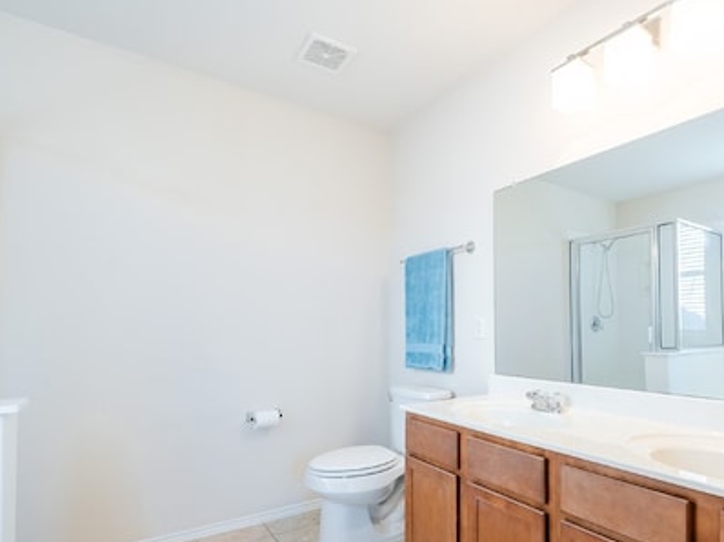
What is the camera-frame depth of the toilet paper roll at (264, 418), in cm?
247.3
